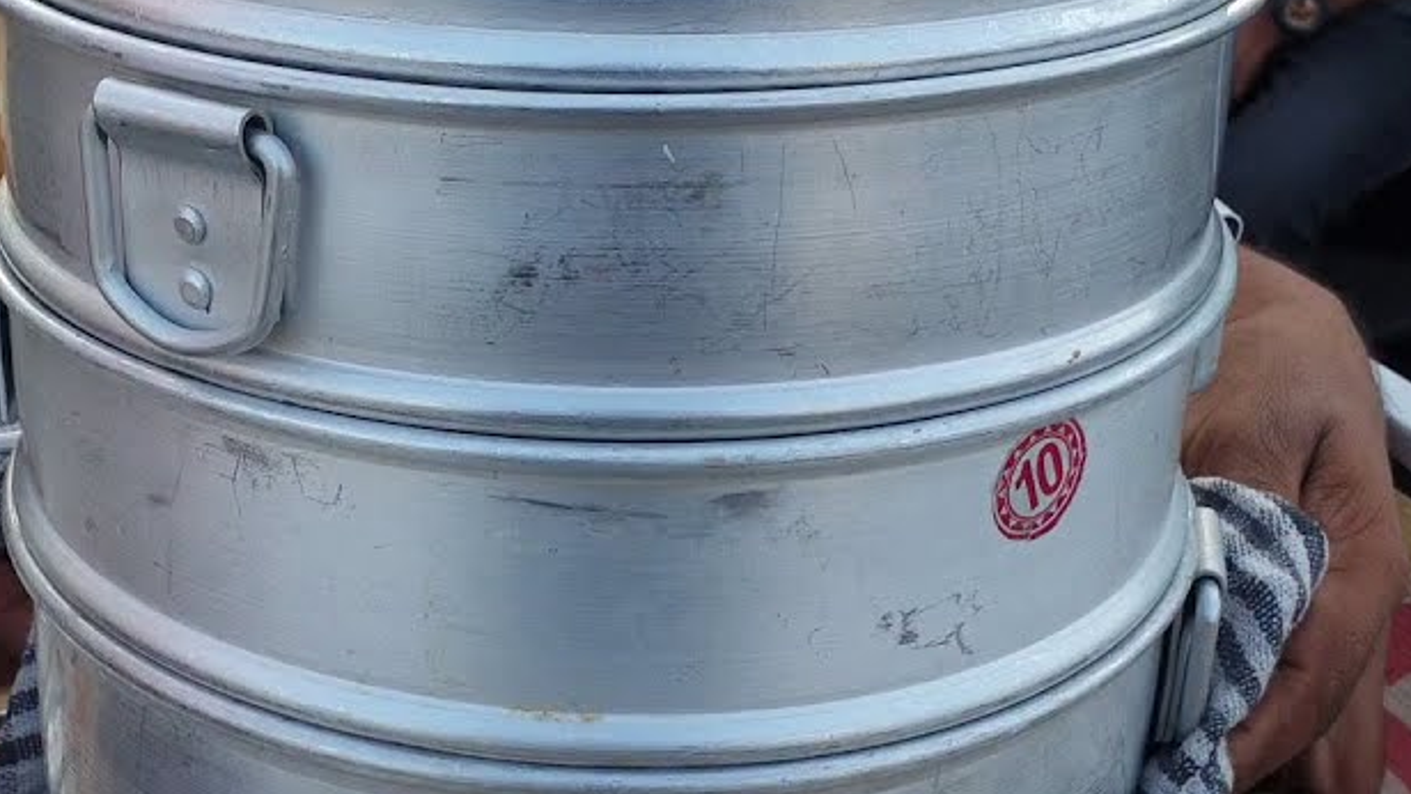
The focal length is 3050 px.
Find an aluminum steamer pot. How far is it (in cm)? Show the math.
Position in the image: (613, 76)
Endpoints: (5, 67), (1221, 95)
Size in pixels = √((1221 − 5)² + (95 − 67)²) = 1216 px
True size ≈ 27.9 cm
Distance = focal length × true size / size in pixels = 3050 × 27.9 / 1216 = 70.0 cm
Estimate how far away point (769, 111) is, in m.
0.675
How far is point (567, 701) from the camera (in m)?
0.719
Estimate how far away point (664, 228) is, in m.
0.685
